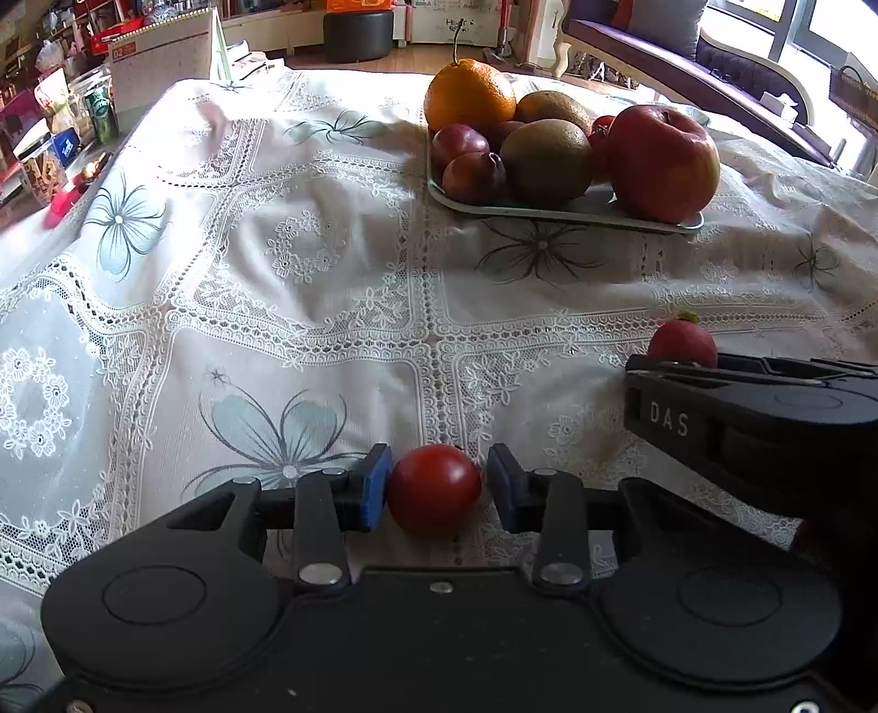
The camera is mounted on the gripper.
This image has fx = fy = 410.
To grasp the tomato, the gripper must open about 0.030m.
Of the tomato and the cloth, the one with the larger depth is the cloth.
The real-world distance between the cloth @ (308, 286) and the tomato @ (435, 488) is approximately 0.132m.
